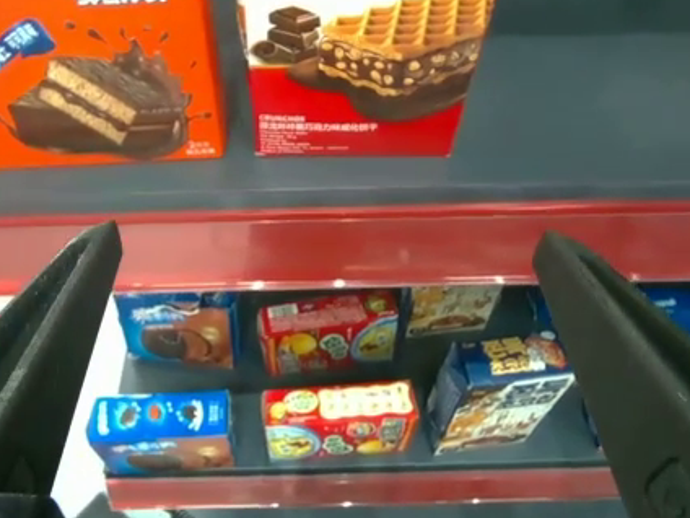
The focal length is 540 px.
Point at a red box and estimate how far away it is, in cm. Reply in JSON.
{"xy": [355, 417], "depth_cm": 49.2}
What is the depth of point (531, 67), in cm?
30.1
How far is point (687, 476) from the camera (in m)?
0.078
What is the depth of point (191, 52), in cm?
21.5
